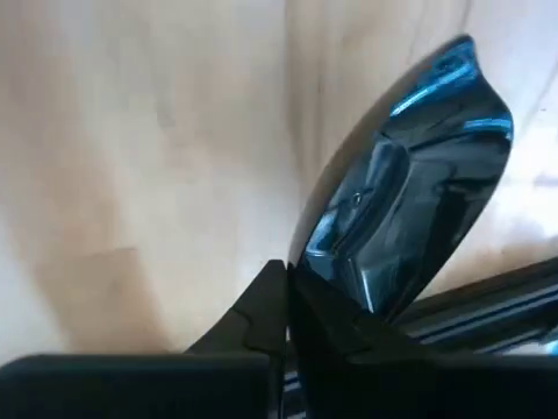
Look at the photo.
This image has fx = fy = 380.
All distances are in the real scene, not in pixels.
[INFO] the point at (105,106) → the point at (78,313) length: 3.7 in.
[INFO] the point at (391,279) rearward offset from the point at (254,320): 2.9 in.
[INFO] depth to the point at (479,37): 6.3 in.
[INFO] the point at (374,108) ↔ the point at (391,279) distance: 2.7 in.
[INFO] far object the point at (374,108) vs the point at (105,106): The point at (374,108).
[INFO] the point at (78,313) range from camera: 6.3 in.
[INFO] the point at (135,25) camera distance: 4.4 in.
